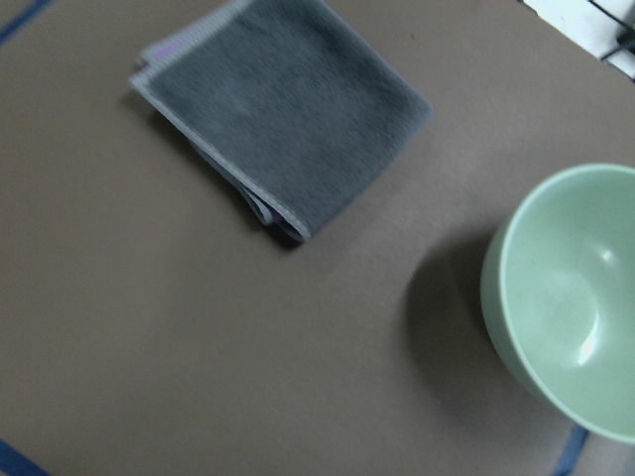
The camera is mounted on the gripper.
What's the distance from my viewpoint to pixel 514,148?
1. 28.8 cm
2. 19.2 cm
1

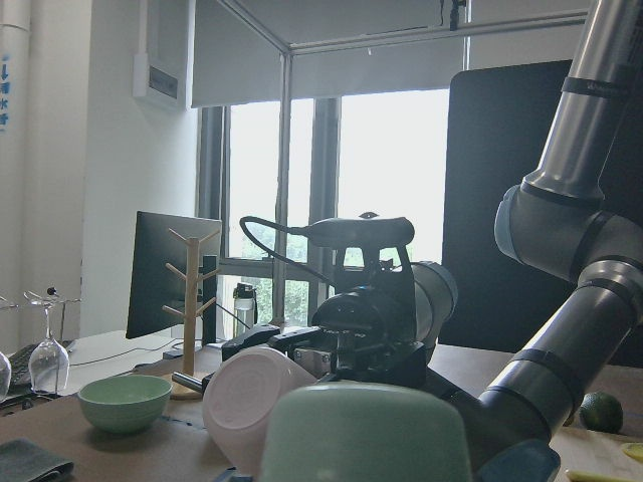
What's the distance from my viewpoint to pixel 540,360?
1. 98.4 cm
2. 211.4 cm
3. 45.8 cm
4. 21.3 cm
3

